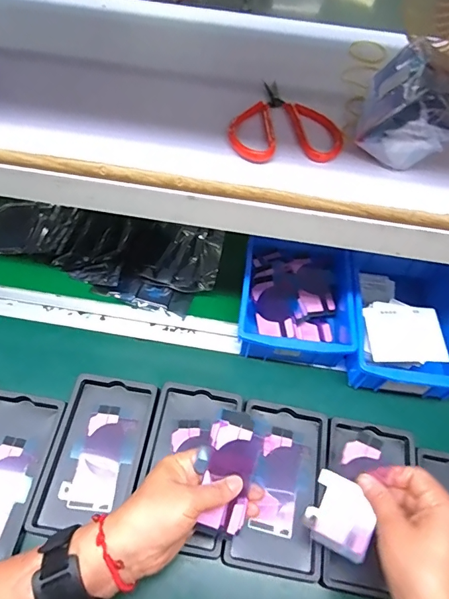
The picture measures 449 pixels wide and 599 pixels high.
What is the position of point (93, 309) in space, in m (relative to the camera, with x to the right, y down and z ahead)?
(-0.170, 0.012, 0.544)

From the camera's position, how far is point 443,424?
478mm

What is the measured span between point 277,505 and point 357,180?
0.326m

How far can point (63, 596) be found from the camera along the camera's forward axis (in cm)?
30.8

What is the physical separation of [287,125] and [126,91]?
0.527 feet

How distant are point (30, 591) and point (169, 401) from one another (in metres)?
0.206

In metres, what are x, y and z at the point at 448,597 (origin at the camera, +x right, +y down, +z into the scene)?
(0.156, 0.208, 0.293)

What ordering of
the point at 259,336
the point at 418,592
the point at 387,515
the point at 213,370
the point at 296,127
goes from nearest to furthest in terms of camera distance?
the point at 418,592, the point at 387,515, the point at 296,127, the point at 259,336, the point at 213,370

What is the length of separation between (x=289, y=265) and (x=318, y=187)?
21.7cm

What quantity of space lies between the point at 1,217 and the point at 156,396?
36.8 centimetres

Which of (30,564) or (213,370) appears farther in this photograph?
(213,370)

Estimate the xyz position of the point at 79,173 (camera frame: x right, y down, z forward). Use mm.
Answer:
(-126, -109, 364)

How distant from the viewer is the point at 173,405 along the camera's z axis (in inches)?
18.56

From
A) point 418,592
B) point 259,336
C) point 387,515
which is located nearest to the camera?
point 418,592

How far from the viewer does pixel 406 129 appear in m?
0.331

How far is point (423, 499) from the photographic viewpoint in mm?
341

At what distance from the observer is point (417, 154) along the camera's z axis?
0.350m

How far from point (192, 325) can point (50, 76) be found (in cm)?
31.2

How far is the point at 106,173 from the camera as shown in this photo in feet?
1.177

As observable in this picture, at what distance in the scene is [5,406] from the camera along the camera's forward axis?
470mm

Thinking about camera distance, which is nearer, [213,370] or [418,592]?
[418,592]

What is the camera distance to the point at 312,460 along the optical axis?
17.95 inches
